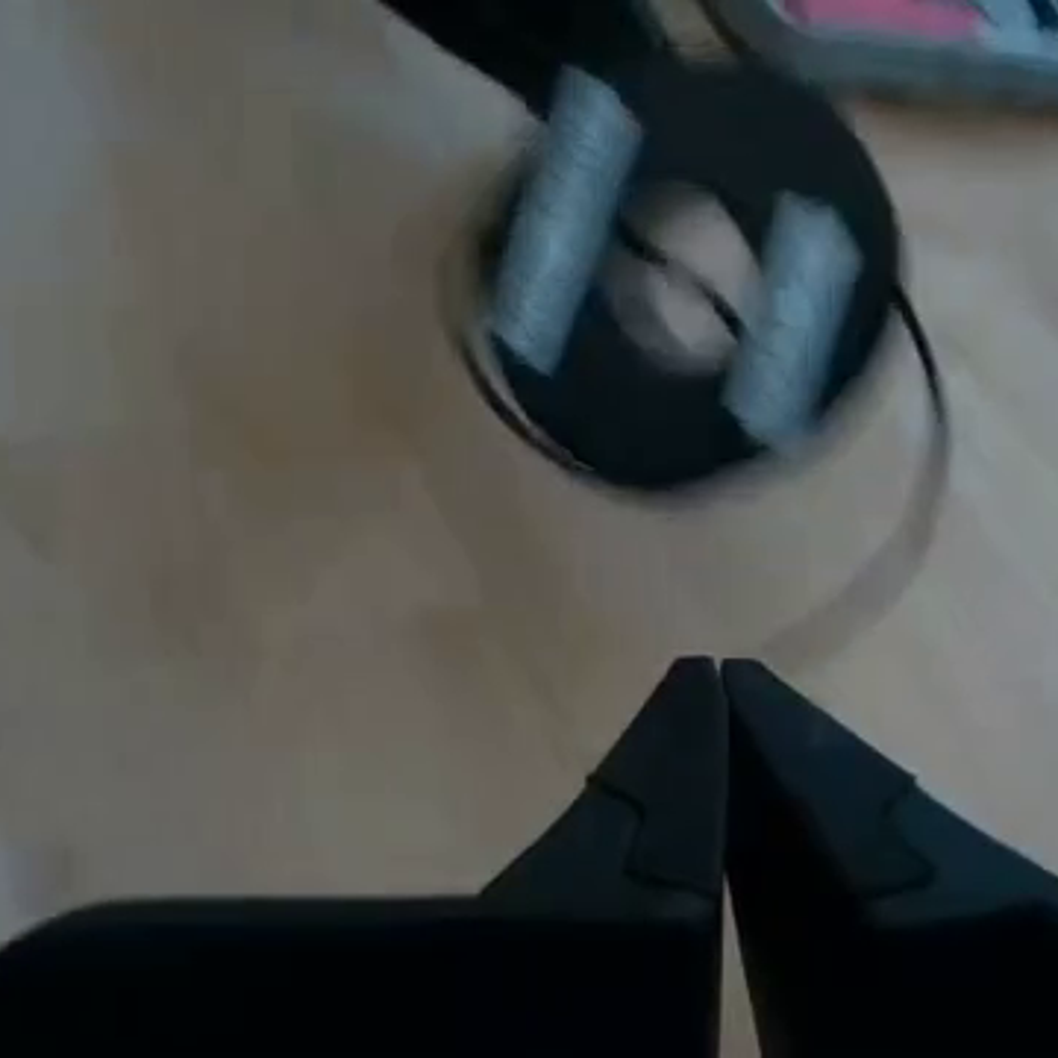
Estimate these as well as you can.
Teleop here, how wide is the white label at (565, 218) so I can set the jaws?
about 1.4 cm
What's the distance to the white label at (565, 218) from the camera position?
about 14.9 cm
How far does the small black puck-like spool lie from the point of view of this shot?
about 15.1 cm
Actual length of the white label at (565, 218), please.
about 4.5 cm
